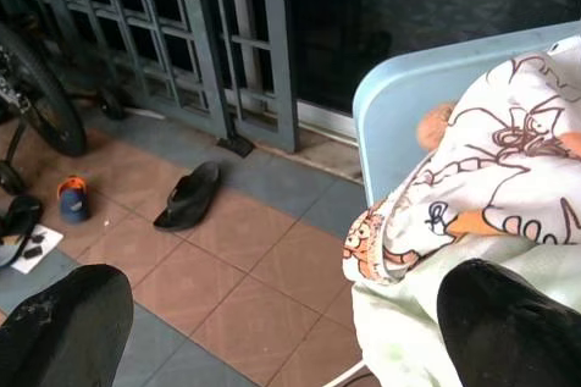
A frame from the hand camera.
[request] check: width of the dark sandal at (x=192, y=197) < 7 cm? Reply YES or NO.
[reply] NO
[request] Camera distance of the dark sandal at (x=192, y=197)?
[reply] 116.7 cm
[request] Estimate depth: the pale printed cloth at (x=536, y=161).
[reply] 19.6 cm
